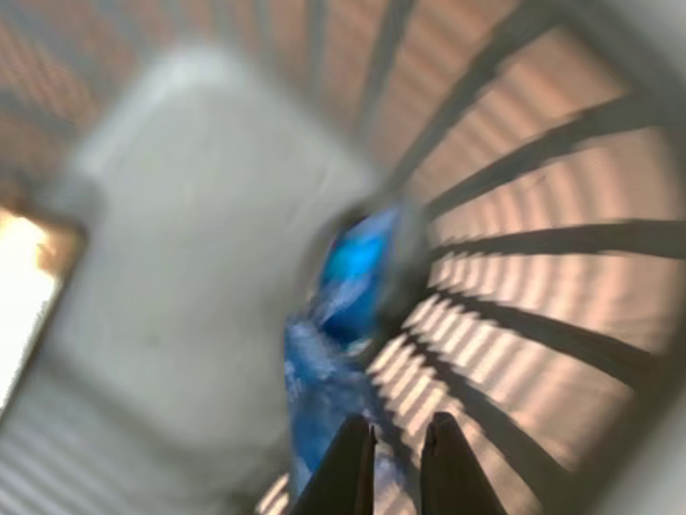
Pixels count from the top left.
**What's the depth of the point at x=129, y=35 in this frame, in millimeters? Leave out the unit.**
308

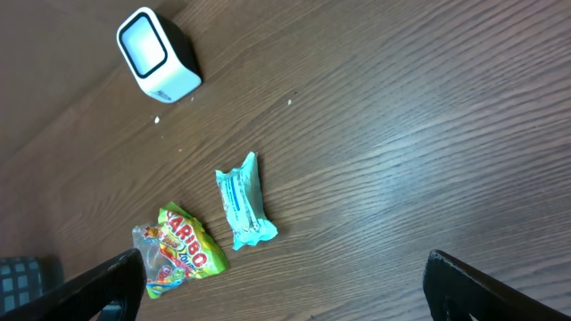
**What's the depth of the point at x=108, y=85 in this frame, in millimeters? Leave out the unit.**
614

